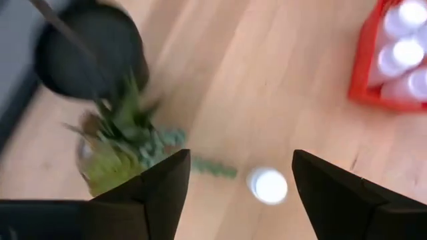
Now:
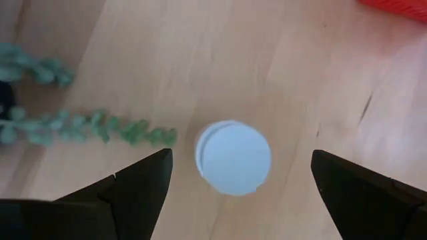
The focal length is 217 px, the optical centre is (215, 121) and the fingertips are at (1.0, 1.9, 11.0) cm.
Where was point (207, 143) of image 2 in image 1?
[257, 180]
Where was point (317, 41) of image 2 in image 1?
[322, 120]
